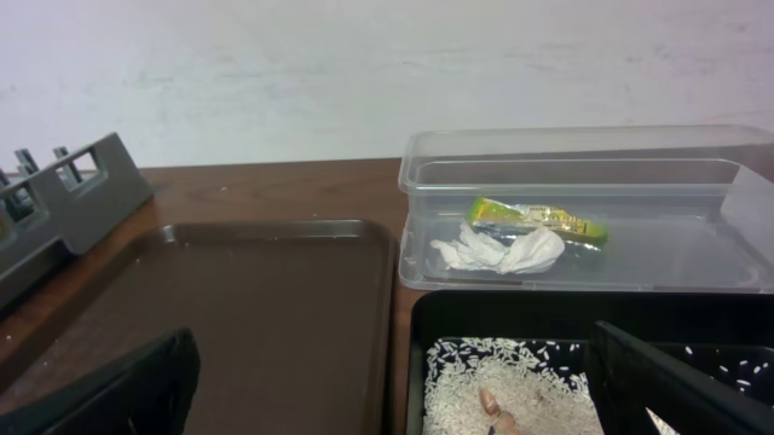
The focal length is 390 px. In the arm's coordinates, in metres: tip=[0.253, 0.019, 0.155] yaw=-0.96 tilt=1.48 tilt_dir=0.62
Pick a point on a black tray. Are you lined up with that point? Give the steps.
Black tray: at (721, 324)
Spot straight below the gripper: below the picture
Gap right in the picture ≈ 0.223 m
Gap up in the picture ≈ 0.137 m
Picture right, in the arm's axes = (cos(yaw), sin(yaw)) = (cos(-0.96), sin(-0.96)) = (0.574, -0.819)
Picture up, in the arm's axes = (-sin(yaw), cos(yaw)) = (0.819, 0.574)
Move = gap right × picture right + gap up × picture up = 0.223 × (0.574, -0.819) + 0.137 × (0.819, 0.574) = (0.240, -0.104) m
Target = tip + move = (0.253, 0.019) + (0.240, -0.104) = (0.493, -0.085) m
Distance to move = √(0.240² + (-0.104)²) = 0.262 m
Lined up (within 0.02 m)? 0.262 ≥ 0.02, so no
